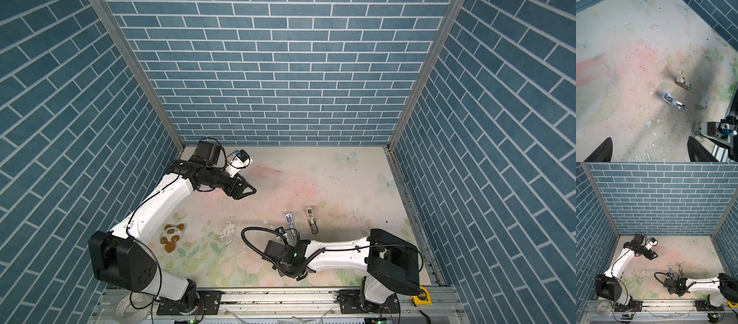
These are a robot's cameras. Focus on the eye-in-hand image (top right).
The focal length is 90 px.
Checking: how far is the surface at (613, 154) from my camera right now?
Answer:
23.8 cm
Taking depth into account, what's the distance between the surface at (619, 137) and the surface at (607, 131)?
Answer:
4.0 cm
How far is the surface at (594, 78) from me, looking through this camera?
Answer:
28.8 cm
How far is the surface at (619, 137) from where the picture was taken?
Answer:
25.6 cm
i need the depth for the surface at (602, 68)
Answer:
30.7 cm
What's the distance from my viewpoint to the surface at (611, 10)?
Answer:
39.9 cm
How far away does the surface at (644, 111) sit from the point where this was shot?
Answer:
30.5 cm
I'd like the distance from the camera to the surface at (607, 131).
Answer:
25.1 cm
